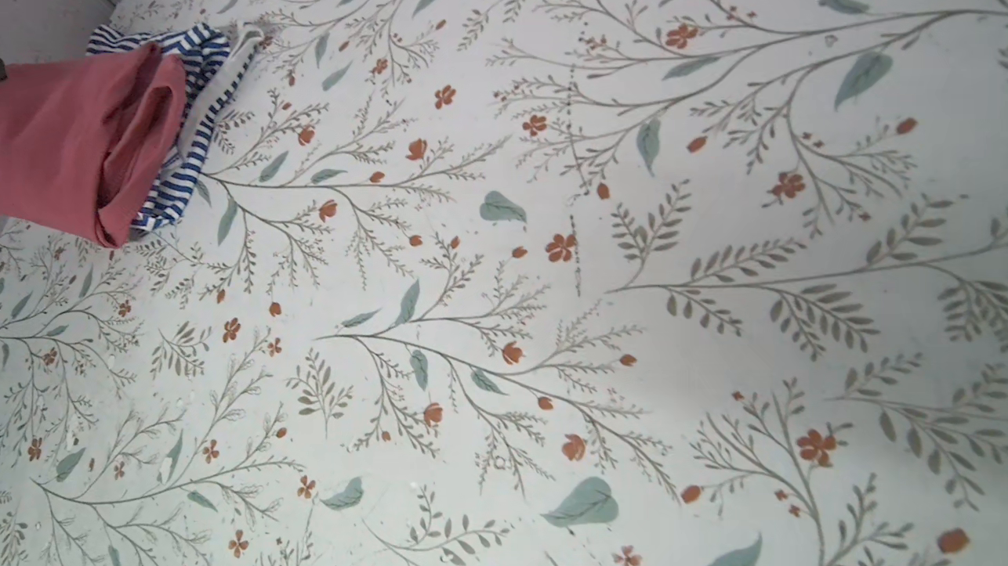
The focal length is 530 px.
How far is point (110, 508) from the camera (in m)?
0.375
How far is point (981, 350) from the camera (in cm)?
20.4
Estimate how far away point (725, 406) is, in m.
0.234
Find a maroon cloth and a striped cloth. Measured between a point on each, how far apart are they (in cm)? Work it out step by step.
Maroon cloth: at (59, 140), depth ≈ 42.3 cm
Striped cloth: at (200, 46), depth ≈ 45.0 cm
Offset across the image ≈ 13.2 cm
Depth offset = 45.0 - 42.3 = 2.7 cm
Total distance = √(offset across the image² + depth offset²) = √(13.2² + 2.7²) = 13.5 cm
